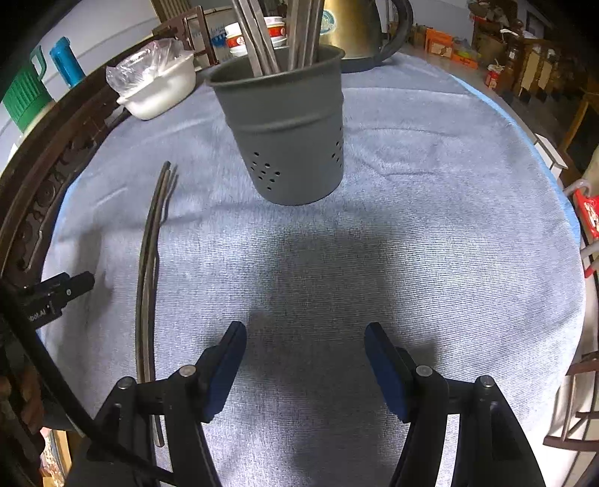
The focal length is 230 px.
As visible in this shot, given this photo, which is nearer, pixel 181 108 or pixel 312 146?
pixel 312 146

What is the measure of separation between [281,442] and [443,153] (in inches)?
10.54

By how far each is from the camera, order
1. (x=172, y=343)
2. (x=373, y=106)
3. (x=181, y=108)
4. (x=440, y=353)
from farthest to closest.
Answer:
1. (x=181, y=108)
2. (x=373, y=106)
3. (x=172, y=343)
4. (x=440, y=353)

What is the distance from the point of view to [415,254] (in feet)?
0.455

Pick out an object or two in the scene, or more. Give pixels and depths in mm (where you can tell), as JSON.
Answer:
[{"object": "red package", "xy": [590, 214]}, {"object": "grey perforated utensil holder", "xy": [288, 131], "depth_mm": 107}]

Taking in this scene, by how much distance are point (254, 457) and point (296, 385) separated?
57 mm

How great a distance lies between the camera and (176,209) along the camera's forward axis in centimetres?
18.6

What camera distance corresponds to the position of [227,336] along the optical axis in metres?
0.099

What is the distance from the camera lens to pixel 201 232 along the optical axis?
17.0 centimetres

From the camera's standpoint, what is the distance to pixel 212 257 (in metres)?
0.158

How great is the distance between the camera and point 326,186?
0.513 feet

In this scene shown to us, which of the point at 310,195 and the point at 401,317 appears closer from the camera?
the point at 401,317

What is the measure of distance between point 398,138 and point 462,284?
0.150m

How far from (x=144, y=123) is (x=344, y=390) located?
0.535 meters

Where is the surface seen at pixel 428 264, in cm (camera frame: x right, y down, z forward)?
(8.1, 0.0, 13.5)

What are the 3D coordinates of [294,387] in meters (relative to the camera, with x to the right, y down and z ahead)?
(-0.005, 0.070, 0.117)

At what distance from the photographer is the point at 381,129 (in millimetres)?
195

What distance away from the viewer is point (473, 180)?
0.157m
